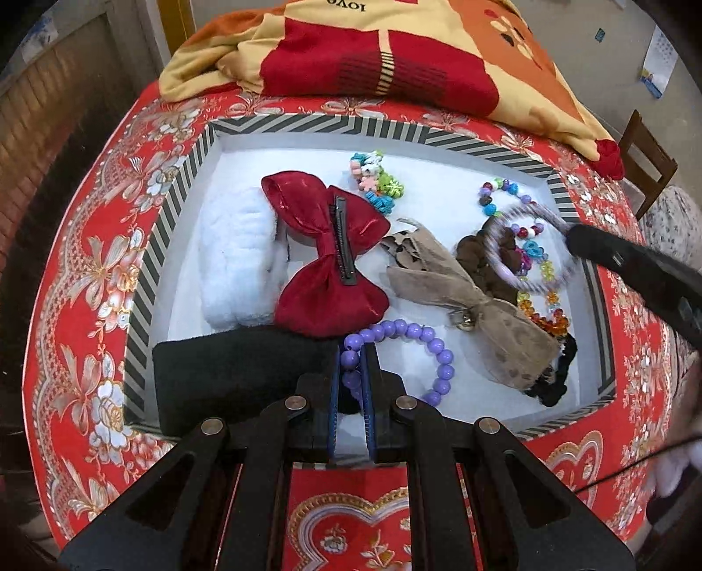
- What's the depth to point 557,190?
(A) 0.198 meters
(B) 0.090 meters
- (A) 0.198 meters
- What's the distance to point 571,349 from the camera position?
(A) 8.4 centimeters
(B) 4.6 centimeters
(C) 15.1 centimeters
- (C) 15.1 centimeters
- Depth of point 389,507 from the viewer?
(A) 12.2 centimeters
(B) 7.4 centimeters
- (A) 12.2 centimeters
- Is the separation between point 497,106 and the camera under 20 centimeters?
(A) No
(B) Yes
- (A) No
